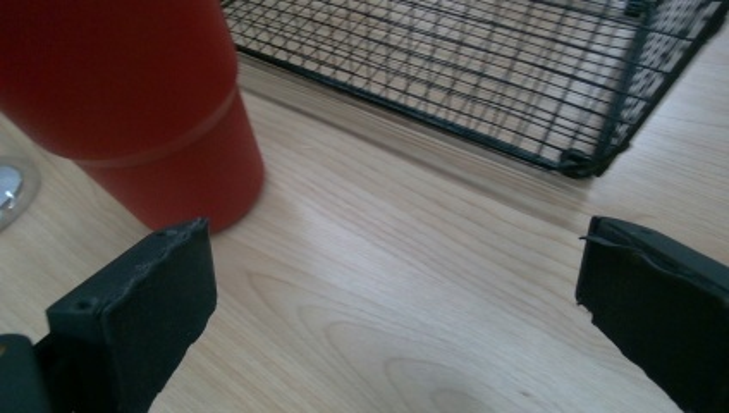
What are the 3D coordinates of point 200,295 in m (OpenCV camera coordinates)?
(-0.035, 0.019, 0.080)

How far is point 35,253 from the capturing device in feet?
0.637

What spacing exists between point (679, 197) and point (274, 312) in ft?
0.699

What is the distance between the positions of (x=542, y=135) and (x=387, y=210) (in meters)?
0.105

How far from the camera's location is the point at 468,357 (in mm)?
155

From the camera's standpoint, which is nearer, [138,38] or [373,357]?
[138,38]

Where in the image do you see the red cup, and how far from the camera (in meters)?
(147, 110), 0.122 meters

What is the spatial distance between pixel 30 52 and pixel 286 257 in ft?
0.394

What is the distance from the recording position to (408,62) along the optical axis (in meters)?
0.261

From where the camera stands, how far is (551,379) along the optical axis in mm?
148

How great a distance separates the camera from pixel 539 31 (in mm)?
280

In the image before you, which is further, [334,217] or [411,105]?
[411,105]

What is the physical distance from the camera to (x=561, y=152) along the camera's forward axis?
0.676 feet

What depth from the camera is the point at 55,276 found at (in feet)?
0.611

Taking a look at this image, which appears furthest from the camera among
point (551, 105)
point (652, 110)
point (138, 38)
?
point (551, 105)

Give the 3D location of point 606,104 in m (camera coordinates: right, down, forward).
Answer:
(0.150, -0.063, 0.229)

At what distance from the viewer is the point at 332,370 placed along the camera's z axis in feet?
0.507

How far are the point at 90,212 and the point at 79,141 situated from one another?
10.7 cm
